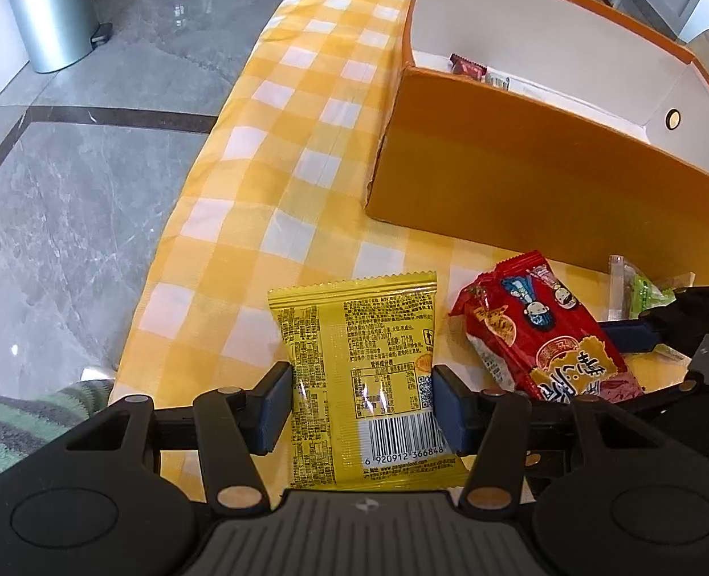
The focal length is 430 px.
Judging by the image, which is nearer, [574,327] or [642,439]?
[642,439]

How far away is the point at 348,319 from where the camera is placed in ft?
0.508

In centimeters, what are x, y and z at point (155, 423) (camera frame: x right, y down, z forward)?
(-4.7, 3.2, 8.9)

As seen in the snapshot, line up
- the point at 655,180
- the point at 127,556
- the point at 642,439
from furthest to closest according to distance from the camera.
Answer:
1. the point at 655,180
2. the point at 642,439
3. the point at 127,556

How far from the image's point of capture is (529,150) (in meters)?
0.189

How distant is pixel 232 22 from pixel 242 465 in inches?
50.57

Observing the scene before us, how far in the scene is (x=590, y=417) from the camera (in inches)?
3.22

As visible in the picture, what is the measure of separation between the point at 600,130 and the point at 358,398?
0.531 feet

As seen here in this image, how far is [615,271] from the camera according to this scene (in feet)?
0.810

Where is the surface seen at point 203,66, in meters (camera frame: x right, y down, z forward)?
(-0.380, -0.546, 0.910)

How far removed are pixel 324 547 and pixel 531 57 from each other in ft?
1.357

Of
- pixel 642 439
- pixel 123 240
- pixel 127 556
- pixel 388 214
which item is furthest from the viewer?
pixel 123 240

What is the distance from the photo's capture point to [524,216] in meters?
0.233

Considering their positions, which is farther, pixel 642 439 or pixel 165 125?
pixel 165 125

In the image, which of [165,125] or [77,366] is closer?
[77,366]

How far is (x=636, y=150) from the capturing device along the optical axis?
17.0cm

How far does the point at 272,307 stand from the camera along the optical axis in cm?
15.7

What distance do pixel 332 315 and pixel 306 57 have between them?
0.279m

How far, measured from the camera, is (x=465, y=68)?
32.6 centimetres

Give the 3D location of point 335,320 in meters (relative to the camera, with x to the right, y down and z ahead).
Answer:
(-0.007, 0.012, 0.155)

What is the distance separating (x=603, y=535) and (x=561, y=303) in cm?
17.9

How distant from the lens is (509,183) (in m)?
0.212

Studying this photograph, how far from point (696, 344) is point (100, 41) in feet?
4.615
